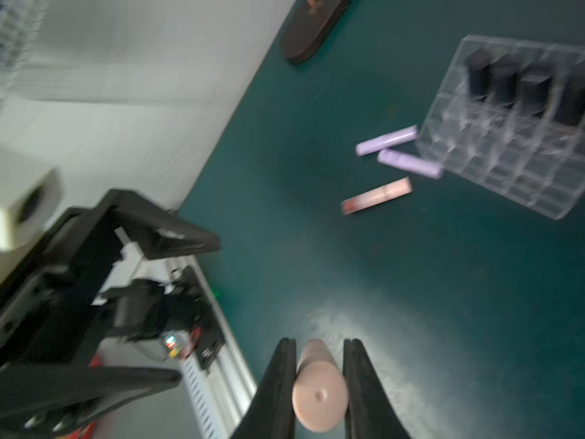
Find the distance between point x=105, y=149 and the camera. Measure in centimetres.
The camera is 55.7 cm from point x=105, y=149.
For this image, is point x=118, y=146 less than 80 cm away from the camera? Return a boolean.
True
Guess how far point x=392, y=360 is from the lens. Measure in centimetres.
26.4 cm, roughly.
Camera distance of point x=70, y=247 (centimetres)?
15.9 cm.
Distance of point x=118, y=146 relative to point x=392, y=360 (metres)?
They're about 0.642 m apart.
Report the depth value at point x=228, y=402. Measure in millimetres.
The depth is 398 mm.
